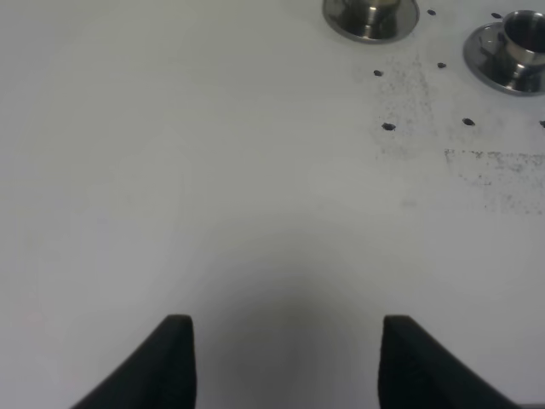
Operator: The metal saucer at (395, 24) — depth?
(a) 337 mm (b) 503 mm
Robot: b
